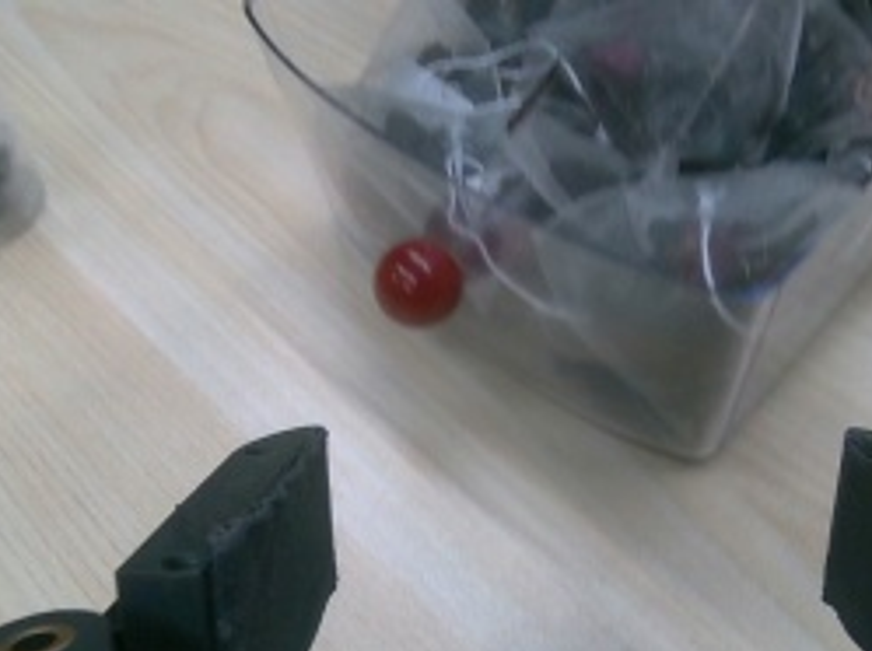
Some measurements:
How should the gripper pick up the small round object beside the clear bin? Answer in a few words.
Gently, around its middle, so it doesn't roll.
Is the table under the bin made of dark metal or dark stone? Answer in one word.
Wood-look
What's the actual width across the small red knob located at 418,278?
1.7 centimetres
Please tell me the depth of the small red knob located at 418,278 as seen from the camera.
14.3 centimetres
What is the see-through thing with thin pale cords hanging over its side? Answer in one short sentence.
It is a clear plastic bin holding mesh drawstring bags.
